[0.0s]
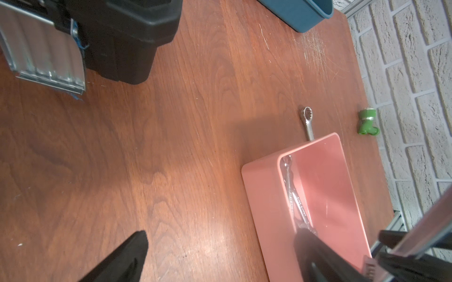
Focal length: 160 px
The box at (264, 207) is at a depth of 22 cm.
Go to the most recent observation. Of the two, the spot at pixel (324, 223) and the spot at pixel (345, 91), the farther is the spot at pixel (345, 91).
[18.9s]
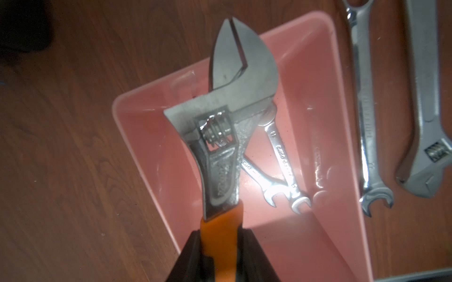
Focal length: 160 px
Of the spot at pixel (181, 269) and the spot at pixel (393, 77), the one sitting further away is the spot at pixel (393, 77).
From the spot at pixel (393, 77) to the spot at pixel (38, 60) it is 41 cm.
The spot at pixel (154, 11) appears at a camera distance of 17 cm.
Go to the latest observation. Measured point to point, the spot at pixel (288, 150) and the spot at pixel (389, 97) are 12 cm apart.
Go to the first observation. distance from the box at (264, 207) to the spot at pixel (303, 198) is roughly 14 cm
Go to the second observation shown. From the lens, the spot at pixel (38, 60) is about 19 cm away.
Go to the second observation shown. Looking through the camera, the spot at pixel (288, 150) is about 20 cm away.
